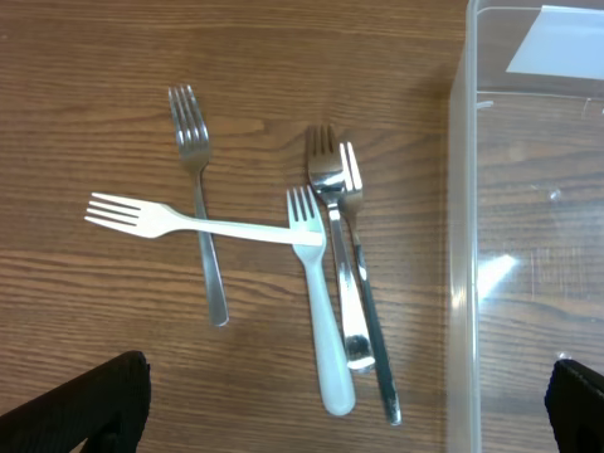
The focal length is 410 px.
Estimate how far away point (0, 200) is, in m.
0.313
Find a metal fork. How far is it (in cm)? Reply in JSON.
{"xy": [326, 171], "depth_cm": 30.8}
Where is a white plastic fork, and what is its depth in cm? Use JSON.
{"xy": [146, 219], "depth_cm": 30.5}
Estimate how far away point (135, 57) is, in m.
0.344
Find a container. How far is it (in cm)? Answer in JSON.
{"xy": [599, 142], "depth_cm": 32.5}
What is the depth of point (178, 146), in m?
0.324
